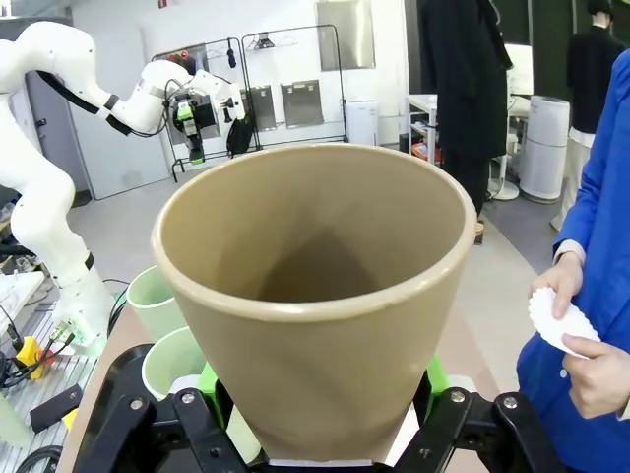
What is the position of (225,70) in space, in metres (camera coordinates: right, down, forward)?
(-0.970, -1.900, 3.390)

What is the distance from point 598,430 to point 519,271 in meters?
1.734

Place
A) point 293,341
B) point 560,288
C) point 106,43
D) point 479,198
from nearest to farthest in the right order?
1. point 293,341
2. point 560,288
3. point 479,198
4. point 106,43

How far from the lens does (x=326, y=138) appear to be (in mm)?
3931

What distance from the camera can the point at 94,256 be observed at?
8.544 feet

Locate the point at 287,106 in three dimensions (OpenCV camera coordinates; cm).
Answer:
(-32.1, -156.1, 370.4)

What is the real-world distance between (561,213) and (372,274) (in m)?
2.602

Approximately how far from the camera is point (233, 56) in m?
3.274

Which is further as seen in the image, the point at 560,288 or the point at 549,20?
the point at 549,20

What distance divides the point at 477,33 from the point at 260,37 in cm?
250.3

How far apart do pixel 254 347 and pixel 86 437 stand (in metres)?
0.479

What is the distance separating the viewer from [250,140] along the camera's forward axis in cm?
382.0

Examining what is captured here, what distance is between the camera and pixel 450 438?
8.0cm

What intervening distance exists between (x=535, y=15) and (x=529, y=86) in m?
2.059

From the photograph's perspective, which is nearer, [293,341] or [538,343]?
[293,341]

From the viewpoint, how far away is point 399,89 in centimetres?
365.8

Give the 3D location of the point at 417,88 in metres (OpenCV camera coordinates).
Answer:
(1.139, -1.821, 3.654)

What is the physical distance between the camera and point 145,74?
673 mm

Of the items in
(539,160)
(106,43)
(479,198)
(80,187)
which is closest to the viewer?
(479,198)

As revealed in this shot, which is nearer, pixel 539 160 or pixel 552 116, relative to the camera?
pixel 552 116

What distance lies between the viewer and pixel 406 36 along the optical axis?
3335 mm

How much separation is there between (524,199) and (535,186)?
0.494 feet

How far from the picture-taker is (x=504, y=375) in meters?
1.313
